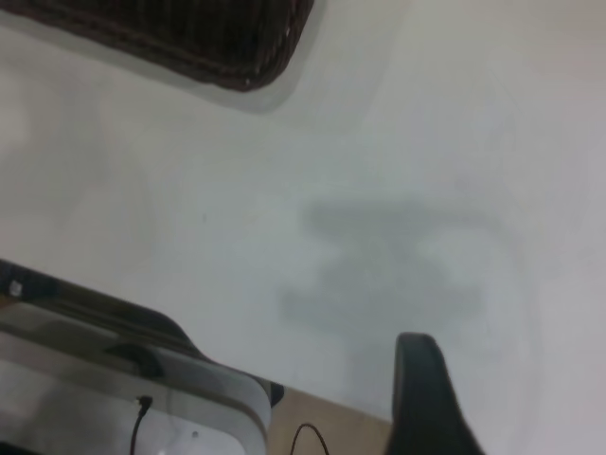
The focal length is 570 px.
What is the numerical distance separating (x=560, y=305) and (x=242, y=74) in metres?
0.32

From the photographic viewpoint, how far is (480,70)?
48.1cm

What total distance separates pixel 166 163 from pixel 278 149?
0.311 ft

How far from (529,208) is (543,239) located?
1.13 inches

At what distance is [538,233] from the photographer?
0.48 metres

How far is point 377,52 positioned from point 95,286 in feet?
1.00

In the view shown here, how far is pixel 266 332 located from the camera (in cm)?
48.4

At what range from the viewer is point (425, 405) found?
0.10 m

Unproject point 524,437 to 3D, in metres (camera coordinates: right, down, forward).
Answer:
(0.189, 0.172, 0.486)

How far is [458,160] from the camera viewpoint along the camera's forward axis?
0.48 metres

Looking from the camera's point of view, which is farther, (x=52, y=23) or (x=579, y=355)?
(x=579, y=355)

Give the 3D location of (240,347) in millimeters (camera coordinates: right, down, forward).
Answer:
(-48, 97, 484)

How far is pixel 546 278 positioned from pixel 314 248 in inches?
7.66

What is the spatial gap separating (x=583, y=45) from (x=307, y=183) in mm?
256

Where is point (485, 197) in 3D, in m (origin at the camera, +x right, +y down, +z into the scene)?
(0.156, -0.029, 0.483)

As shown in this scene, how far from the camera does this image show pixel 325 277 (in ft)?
1.58

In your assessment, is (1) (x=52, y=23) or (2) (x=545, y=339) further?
(2) (x=545, y=339)

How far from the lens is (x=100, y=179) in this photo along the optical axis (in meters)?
0.48

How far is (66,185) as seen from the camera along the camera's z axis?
482mm

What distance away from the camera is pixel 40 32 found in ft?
1.58

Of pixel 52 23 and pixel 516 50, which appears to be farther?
pixel 516 50
